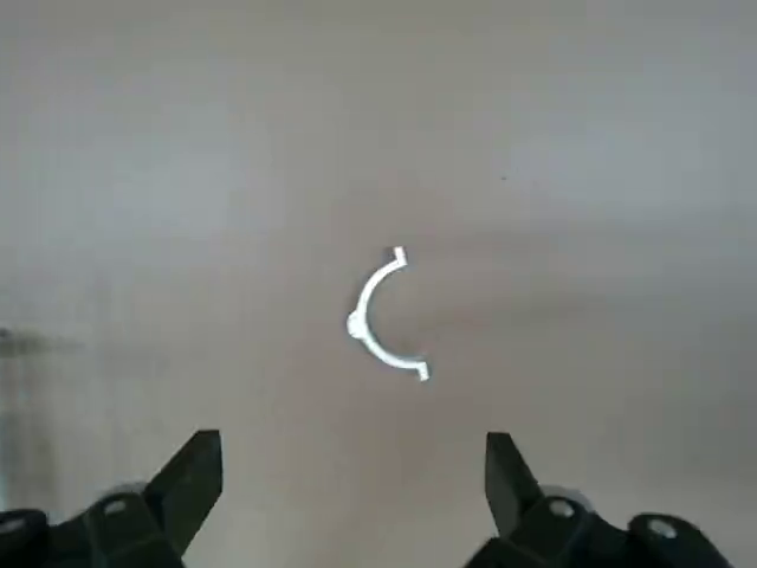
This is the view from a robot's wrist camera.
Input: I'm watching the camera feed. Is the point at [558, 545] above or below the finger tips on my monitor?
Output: below
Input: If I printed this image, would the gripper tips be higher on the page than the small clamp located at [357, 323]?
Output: no
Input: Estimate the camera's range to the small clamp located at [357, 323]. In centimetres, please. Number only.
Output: 50.7
